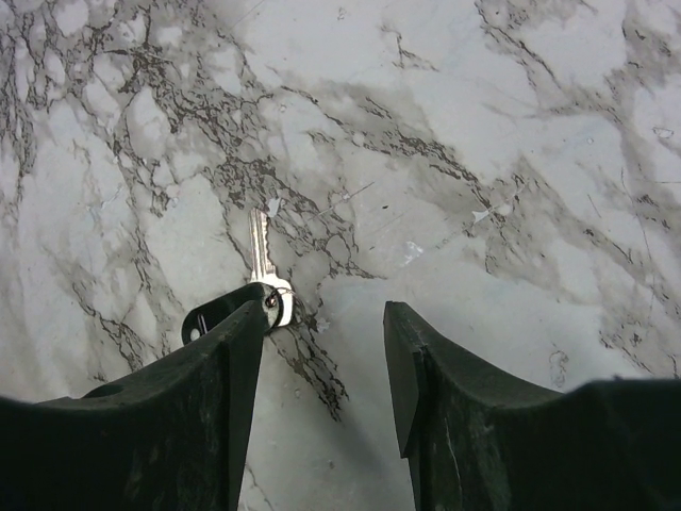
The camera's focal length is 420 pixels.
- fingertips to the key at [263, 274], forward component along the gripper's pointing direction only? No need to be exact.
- 3 centimetres.
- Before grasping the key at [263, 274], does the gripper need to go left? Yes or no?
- Yes.
